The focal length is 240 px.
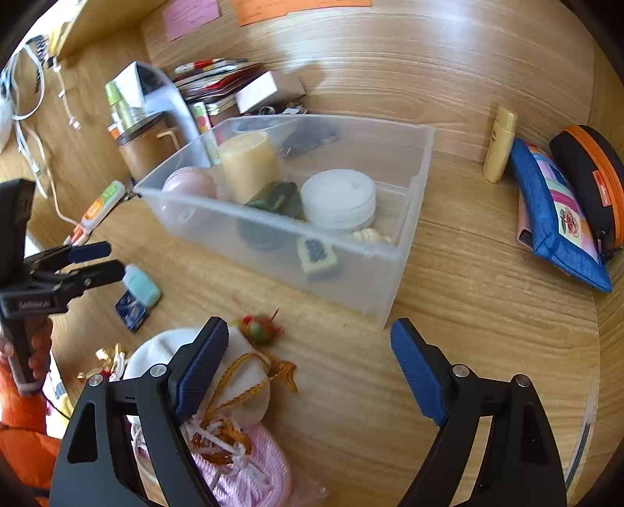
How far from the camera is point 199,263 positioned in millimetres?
215

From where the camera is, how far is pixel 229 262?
210mm

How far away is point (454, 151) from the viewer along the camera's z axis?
27.1cm

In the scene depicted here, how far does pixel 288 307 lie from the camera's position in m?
0.174

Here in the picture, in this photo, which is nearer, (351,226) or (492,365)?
(492,365)

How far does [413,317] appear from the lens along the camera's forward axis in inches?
6.05

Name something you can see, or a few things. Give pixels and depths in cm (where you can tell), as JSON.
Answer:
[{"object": "orange-black case", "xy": [593, 176]}, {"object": "small red-green trinket", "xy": [259, 328], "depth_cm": 14.8}, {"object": "yellow bottle", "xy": [500, 144], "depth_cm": 19.1}, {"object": "pink pouch", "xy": [257, 461], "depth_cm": 9.4}, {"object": "clear plastic bin", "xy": [386, 281]}, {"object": "white cloth", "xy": [163, 347], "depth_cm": 10.1}]

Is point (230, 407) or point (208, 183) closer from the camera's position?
point (230, 407)

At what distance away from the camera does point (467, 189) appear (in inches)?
9.09

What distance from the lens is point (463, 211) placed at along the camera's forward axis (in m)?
0.209

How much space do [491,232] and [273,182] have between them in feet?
0.709

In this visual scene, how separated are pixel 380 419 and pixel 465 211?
21.0 cm

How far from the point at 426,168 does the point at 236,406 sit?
0.171m

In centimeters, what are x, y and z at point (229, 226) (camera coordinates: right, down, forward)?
(-5.2, -2.2, 15.2)

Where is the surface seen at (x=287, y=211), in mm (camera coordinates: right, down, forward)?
(-16, -37, 185)

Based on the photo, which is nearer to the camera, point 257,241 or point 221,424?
point 221,424

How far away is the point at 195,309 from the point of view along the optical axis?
18.3 centimetres

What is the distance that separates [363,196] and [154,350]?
0.180m
